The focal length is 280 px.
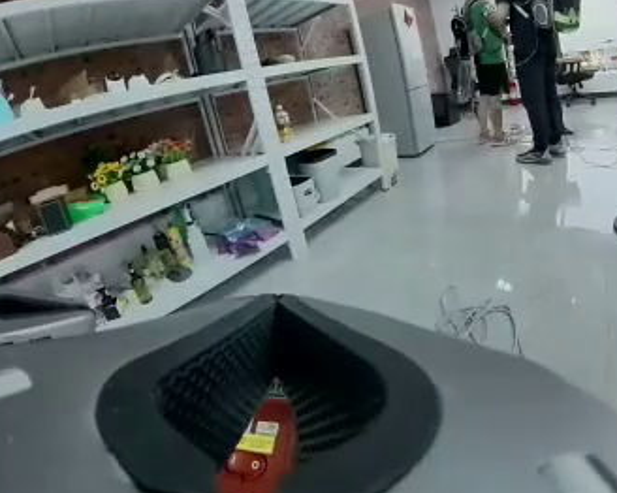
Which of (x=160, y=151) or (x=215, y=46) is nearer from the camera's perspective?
(x=215, y=46)

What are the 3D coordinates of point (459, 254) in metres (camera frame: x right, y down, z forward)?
(0.669, 0.060, 1.230)

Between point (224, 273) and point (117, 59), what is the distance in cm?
127.7

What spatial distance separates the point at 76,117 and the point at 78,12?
0.424 meters

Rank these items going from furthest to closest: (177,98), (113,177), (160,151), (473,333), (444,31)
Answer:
(444,31) → (177,98) → (160,151) → (113,177) → (473,333)

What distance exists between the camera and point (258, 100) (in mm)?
1128

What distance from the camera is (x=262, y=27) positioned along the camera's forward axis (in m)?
1.594

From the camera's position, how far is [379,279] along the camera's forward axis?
1.236 meters

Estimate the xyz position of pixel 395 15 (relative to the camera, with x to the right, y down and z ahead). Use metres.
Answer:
(0.819, -1.928, 1.904)

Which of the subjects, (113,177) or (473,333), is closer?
(473,333)

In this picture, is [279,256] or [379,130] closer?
[279,256]

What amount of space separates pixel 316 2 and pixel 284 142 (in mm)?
868

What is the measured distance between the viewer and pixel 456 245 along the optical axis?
1.299 m

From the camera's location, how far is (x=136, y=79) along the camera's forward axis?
2.802 feet

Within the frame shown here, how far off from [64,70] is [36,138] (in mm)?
387

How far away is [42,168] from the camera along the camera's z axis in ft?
3.398

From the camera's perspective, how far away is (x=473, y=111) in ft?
12.786

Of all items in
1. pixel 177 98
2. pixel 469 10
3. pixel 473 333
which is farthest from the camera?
pixel 469 10

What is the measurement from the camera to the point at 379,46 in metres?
2.117

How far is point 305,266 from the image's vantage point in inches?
56.80

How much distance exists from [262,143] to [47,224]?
0.910m

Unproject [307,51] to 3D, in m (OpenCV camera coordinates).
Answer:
(0.017, -1.591, 1.995)

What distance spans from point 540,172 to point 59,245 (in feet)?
8.654
